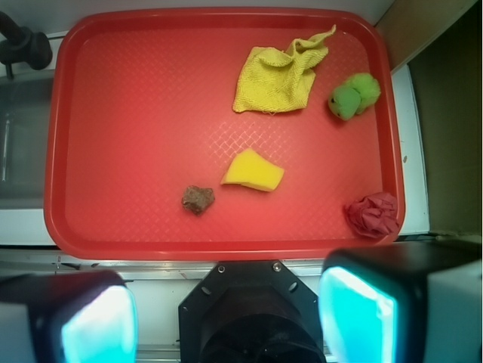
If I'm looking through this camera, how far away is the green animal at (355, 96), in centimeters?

27.2 centimeters

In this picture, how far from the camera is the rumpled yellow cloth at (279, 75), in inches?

11.2 inches

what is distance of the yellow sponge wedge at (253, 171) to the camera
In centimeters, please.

26.5 centimeters

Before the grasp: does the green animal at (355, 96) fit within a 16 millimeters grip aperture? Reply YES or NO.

NO

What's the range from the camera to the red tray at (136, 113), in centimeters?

29.4 centimeters

